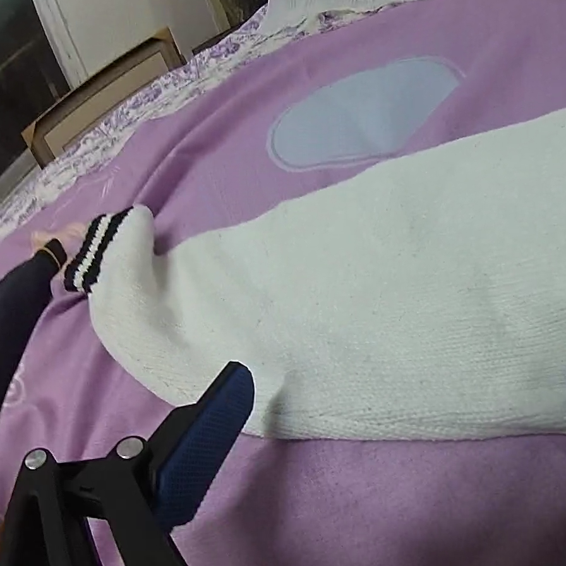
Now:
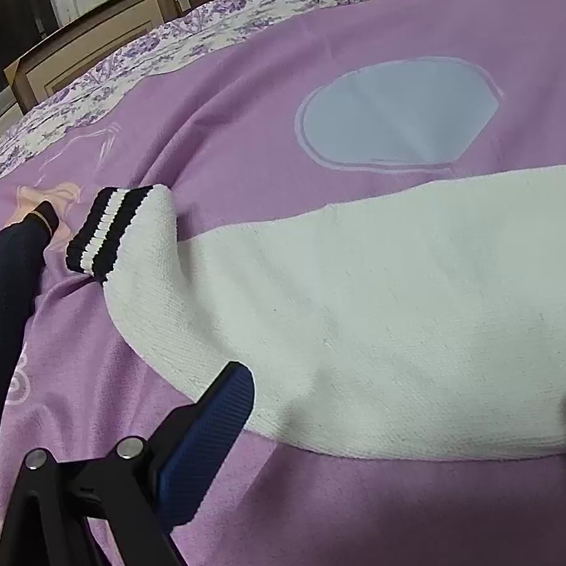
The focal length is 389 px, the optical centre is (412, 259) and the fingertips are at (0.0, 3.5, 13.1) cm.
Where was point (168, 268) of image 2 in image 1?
[138, 274]
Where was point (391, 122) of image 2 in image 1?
[352, 123]
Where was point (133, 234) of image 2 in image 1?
[112, 248]
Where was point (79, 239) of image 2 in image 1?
[74, 262]
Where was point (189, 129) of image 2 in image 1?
[173, 158]
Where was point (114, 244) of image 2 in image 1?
[99, 260]
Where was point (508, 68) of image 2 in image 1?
[473, 53]
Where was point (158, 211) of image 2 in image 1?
[135, 227]
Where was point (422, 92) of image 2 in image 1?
[386, 92]
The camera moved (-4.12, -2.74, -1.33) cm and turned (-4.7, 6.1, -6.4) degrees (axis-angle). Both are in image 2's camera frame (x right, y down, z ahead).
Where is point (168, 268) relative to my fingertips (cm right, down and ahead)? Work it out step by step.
Same point in image 1: (138, 274)
Lens distortion: too large to triangulate
Depth by eye ~ 16.4 cm
Right of the camera ~ -12.0 cm
Down from the camera ~ 0.5 cm
Offset = (right, down, depth) - fingertips = (-12.0, 0.5, 16.4) - (0.0, 3.5, 13.1) = (-12.0, -3.0, 3.3) cm
Between the fingers? no
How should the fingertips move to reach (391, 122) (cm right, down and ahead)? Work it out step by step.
Same point in image 1: (352, 123)
Lens distortion: small
With the camera's turn undone = (352, 123) rotated by (4.7, -6.1, 6.4) degrees = (324, 74)
Disparity in x = 324 - 391 = -67 px
Pixels from centre = 324 - 412 = -88 px
Depth = (focal length * move right - pixels from centre * move ahead) / disparity = (389 * (-4.12) - (-88) * (-1.33)) / (-67) = (-1602.68 - 117.04) / (-67) = -1719.72 / (-67) = 25.7 cm
Right of the camera ~ -1.5 cm
Down from the camera ~ -9.4 cm
Offset = (right, down, depth) - fingertips = (-1.5, -9.4, 25.7) - (0.0, 3.5, 13.1) = (-1.5, -12.9, 12.6) cm
Between the fingers? no
